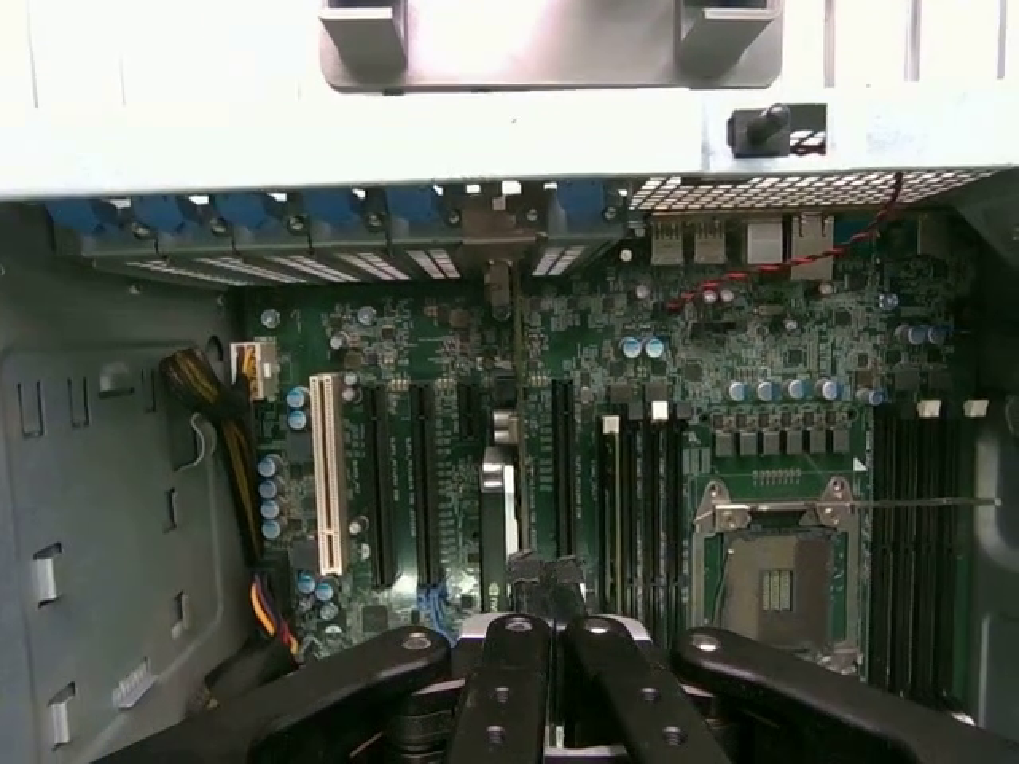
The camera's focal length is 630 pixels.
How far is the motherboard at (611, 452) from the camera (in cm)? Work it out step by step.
Physical span ~ 30.8 cm
Edge pixels: (262, 457), (957, 449)
Apparent span = sqrt((957 - 262)**2 + (457 - 449)**2) = 695 px
Depth = focal length * physical span / apparent span = 630 * 30.8 / 695 = 27.9 cm
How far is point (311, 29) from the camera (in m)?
0.282
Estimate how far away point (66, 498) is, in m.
0.166
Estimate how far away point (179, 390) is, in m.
0.204
